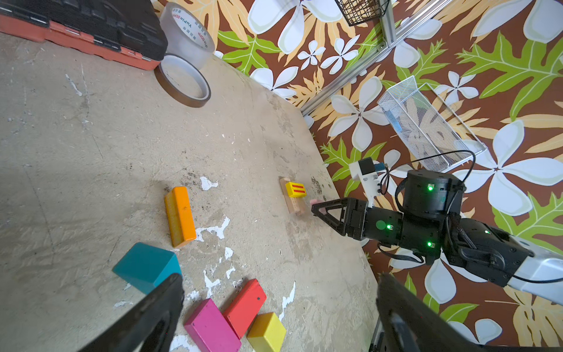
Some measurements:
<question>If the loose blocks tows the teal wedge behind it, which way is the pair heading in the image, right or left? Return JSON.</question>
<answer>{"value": "right"}</answer>
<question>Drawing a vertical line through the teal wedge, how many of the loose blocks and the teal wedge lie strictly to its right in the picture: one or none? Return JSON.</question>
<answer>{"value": "one"}</answer>
